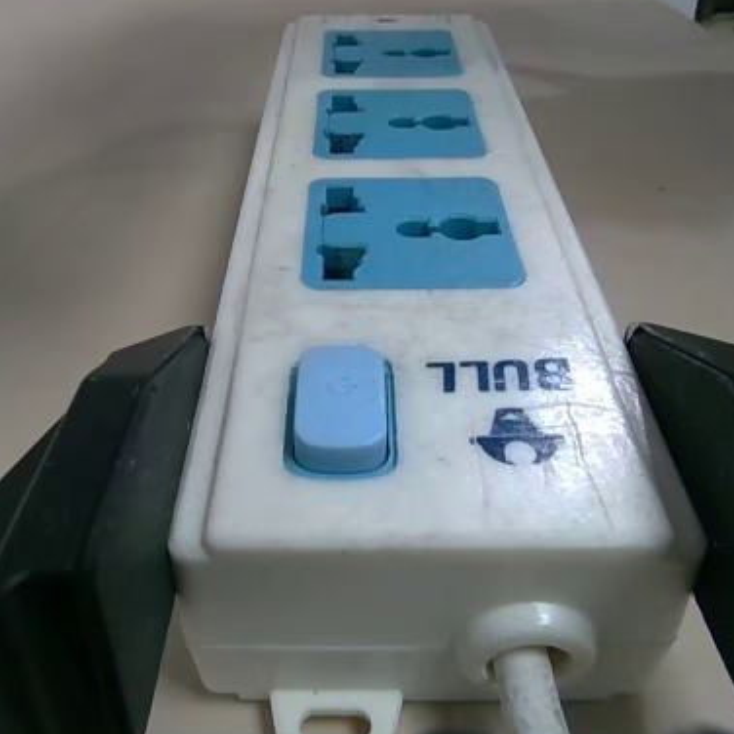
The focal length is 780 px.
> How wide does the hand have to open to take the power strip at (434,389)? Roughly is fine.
2in
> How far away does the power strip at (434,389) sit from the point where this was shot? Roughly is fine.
4in
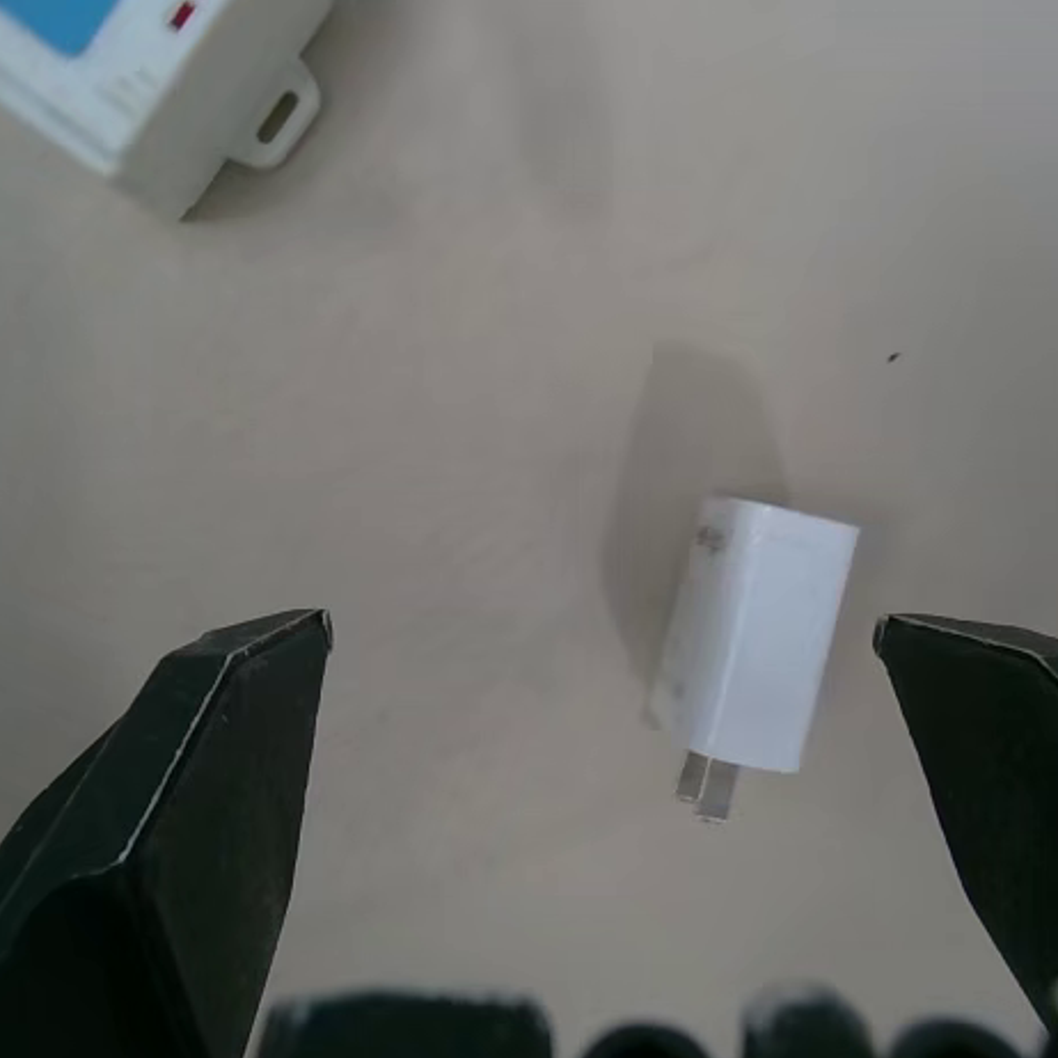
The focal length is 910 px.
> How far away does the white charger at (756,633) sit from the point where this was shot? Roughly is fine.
7in
